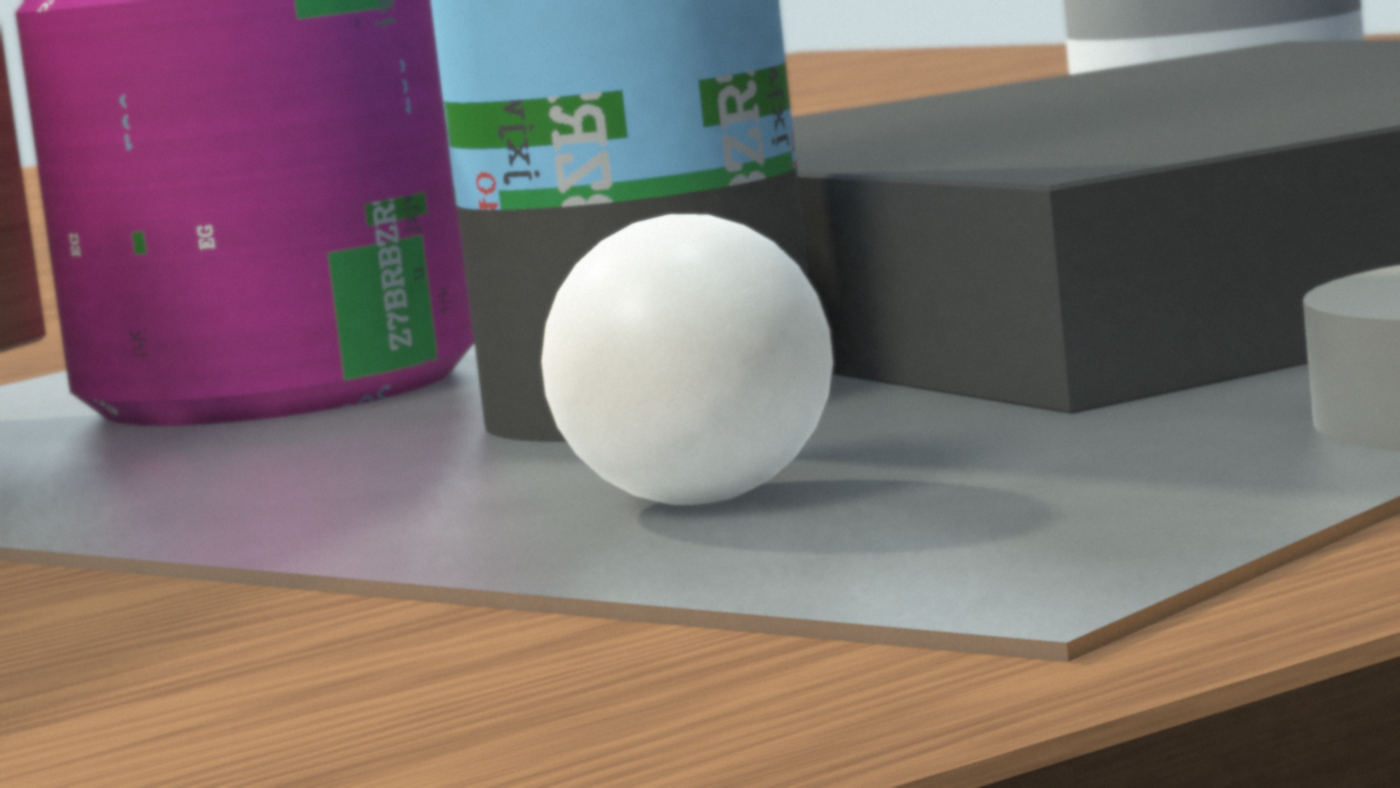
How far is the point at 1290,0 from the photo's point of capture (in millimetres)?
786

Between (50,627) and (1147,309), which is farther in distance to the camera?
(1147,309)

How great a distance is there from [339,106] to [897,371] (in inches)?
4.69

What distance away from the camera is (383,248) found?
23.55 inches

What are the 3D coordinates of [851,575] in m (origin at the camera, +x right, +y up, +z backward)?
(0.020, -0.024, -0.411)

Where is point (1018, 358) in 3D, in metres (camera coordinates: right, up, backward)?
(0.052, 0.006, -0.518)

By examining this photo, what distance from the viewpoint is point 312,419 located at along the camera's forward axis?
59.2 cm

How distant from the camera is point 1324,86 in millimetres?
627

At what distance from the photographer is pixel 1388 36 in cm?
129.5

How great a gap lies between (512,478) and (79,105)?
0.138m

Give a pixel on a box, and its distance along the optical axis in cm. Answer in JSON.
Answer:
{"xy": [1102, 222], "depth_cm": 50.7}

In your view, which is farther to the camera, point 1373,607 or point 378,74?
point 378,74

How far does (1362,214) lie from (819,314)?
11.9 centimetres

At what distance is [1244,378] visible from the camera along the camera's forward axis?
524mm

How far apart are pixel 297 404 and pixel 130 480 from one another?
5.6cm

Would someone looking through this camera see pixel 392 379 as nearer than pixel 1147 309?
No

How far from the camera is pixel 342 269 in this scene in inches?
23.35

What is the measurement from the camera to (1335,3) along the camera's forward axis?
0.794 metres
